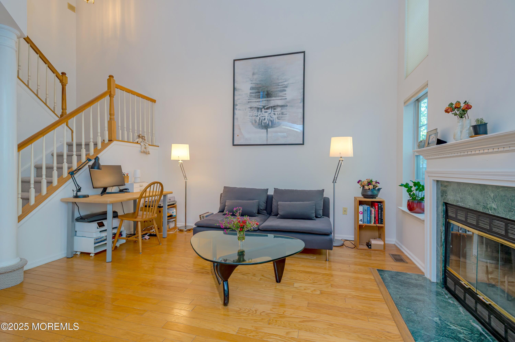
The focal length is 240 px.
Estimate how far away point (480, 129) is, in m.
1.62
